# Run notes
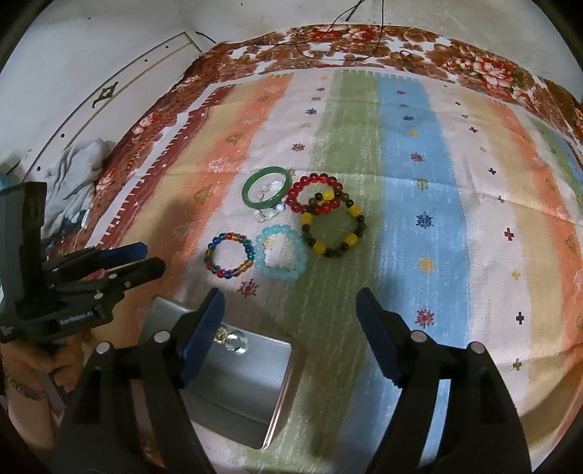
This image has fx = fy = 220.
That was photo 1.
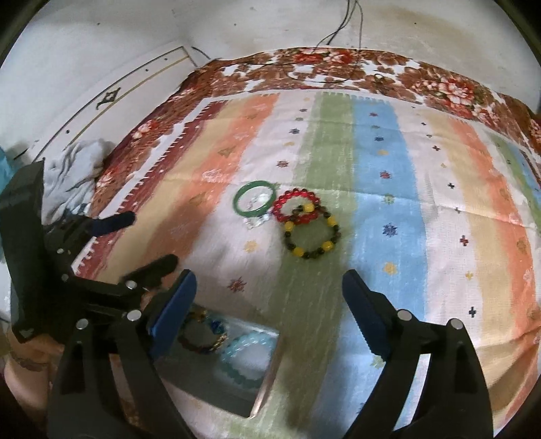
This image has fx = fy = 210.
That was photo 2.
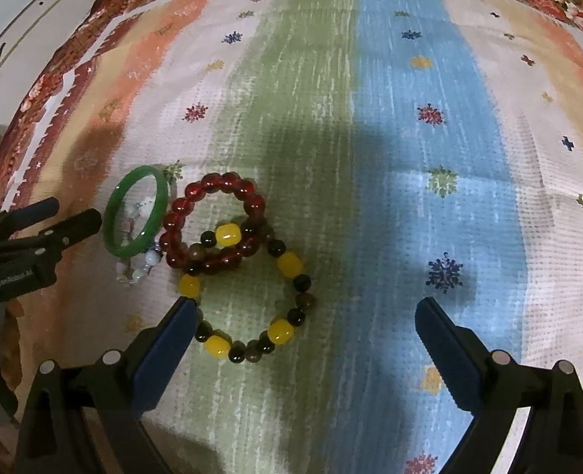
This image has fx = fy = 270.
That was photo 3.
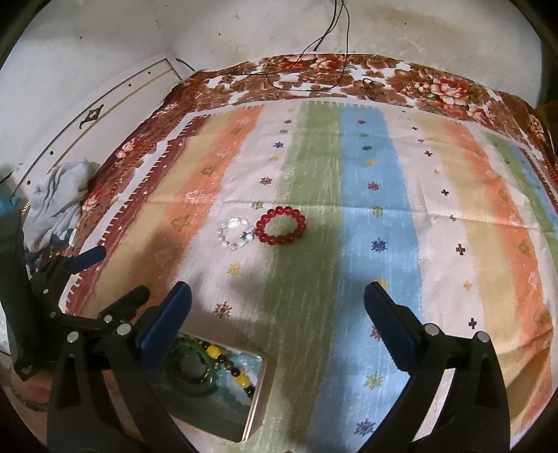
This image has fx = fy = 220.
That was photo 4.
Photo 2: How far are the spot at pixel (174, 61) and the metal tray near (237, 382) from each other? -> Approx. 1313 millimetres
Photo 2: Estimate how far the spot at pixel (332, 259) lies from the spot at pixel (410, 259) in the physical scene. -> Approx. 112 millimetres
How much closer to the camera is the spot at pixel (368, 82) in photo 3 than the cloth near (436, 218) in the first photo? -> 52 millimetres
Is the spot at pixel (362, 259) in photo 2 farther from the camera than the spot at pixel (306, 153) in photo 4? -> Nope
